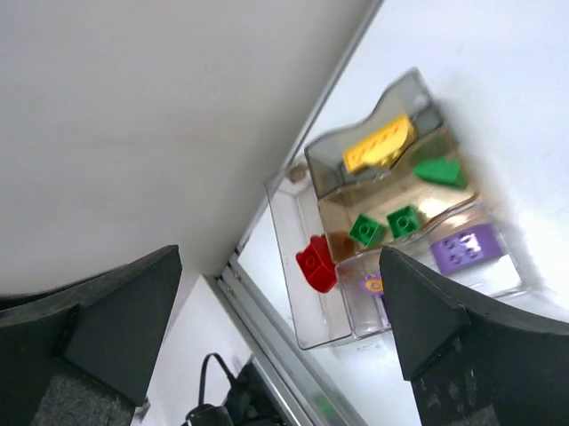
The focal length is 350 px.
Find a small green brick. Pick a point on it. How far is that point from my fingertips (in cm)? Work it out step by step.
Where the fingertips would meet: pixel (278, 255), depth ≈ 14.9 cm
Small green brick: pixel (366, 231), depth ≈ 41.0 cm
Ahead = object depth - fingertip depth = 41.0 - 14.9 = 26.1 cm
Right of the fingertips ≈ 9.3 cm
Down from the fingertips ≈ 0.5 cm
Straight-line distance = √(ahead² + right² + down²) = √(26.1² + 9.3² + 0.5²) = 27.7 cm
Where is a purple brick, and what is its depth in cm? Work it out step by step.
Position in the image: (473, 246)
Edge pixels: (460, 231), (471, 265)
Span in the image = √((471 - 460)² + (265 - 231)²) = 36 px
Actual span ≈ 3.3 cm
Distance from the camera = focal length × actual span / span in the image = 350 × 3.3 / 36 = 32.1 cm
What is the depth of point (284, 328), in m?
0.49
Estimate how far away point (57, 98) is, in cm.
38.6
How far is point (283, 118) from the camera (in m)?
0.56
